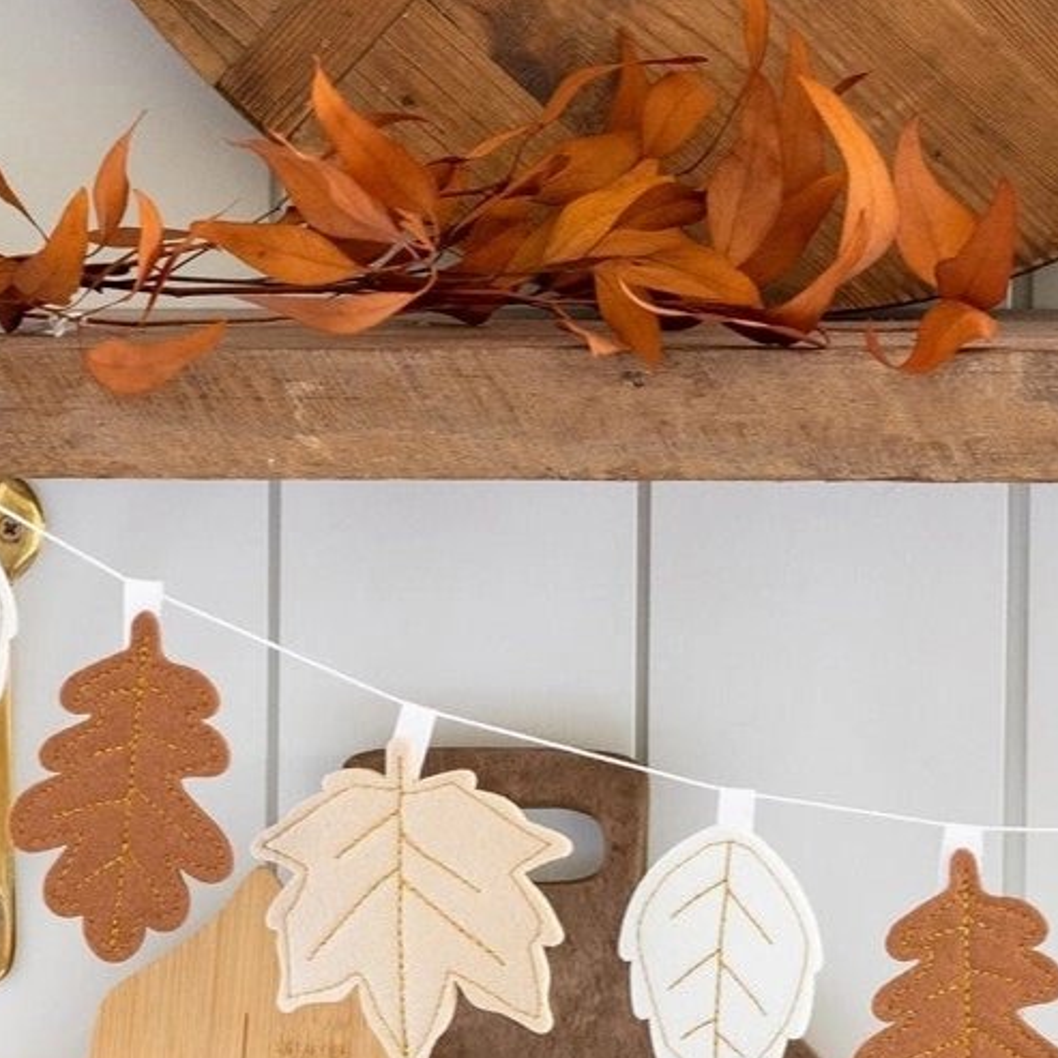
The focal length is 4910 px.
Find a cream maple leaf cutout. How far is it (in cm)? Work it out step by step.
Position in the image: (415, 904)
Edges: (299, 805), (548, 1020)
Span in the image = sqrt((548 - 299)^2 + (1020 - 805)^2) = 329 px
True span: about 8.4 cm
Depth = focal length * true span / span in the image = 4910 * 8.4 / 329 = 125.4 cm
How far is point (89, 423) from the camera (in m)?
1.195
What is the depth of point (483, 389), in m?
1.189
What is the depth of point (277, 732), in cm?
138.8
